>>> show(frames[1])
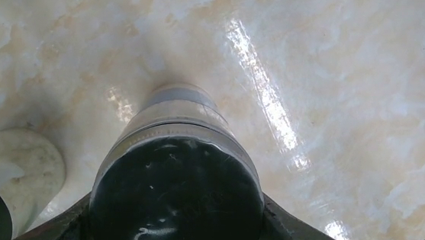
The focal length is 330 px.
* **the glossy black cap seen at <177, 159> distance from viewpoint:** 10.0 centimeters
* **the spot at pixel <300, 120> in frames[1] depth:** 25.8 centimeters
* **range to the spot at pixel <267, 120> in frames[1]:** 25.6 centimeters
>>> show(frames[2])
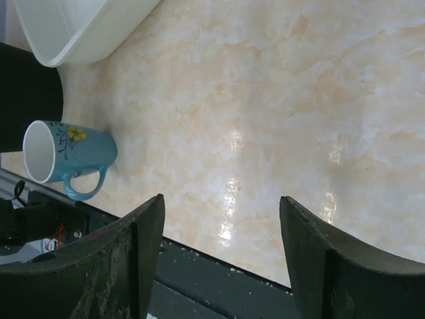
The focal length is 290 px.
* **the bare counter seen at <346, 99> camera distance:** 26.9 centimeters
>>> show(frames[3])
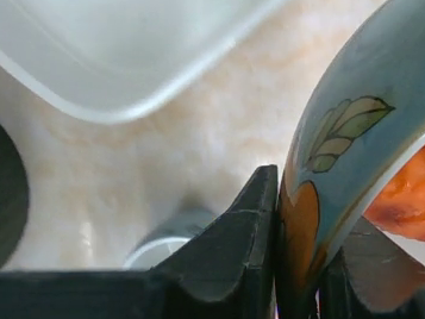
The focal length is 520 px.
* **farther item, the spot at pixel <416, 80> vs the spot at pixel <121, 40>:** the spot at pixel <121, 40>
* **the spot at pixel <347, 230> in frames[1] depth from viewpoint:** 28.2 centimeters
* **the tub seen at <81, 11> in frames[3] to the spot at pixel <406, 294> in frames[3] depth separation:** 35.8 centimeters
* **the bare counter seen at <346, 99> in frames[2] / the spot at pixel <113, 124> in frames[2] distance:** 34.4 centimeters
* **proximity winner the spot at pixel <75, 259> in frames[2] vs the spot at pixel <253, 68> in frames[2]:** the spot at pixel <75, 259> in frames[2]
